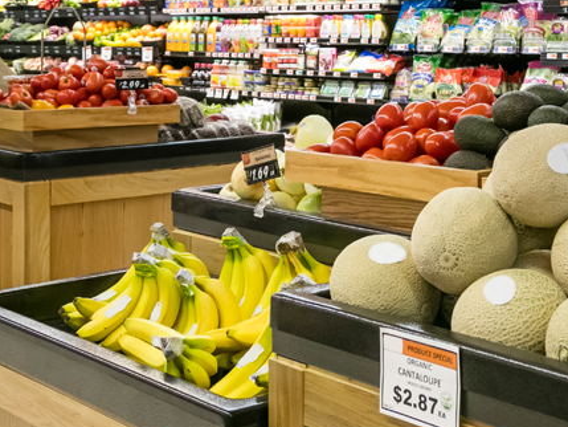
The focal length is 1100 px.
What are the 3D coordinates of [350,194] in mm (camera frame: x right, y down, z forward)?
(145, -42, 2379)

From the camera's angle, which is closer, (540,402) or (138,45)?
(540,402)

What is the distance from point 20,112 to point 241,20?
4487mm

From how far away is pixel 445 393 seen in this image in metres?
1.32

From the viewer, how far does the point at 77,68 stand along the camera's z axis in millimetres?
4028

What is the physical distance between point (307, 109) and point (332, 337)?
6674 millimetres

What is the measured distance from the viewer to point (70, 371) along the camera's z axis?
1822 mm

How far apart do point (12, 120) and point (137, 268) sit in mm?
1656

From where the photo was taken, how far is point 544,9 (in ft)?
19.0

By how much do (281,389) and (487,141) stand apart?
80cm

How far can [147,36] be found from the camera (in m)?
8.82

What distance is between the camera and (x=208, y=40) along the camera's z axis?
26.8ft

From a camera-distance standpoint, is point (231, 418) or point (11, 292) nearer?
point (231, 418)

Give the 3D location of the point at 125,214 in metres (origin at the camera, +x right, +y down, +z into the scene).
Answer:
(-0.55, 0.00, 3.90)

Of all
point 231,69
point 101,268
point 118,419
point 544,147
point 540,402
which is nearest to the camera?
point 540,402

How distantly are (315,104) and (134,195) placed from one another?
167 inches

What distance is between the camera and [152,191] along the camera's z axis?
395cm

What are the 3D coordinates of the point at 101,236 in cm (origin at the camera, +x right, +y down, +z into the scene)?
(-62, 8, 384)

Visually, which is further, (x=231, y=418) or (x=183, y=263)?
(x=183, y=263)

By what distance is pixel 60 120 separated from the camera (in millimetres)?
3669

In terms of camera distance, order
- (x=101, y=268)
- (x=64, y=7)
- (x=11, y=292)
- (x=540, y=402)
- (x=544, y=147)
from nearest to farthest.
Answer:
(x=540, y=402) < (x=544, y=147) < (x=11, y=292) < (x=101, y=268) < (x=64, y=7)

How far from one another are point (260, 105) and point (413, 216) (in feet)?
18.5

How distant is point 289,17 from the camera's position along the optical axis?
24.4 feet
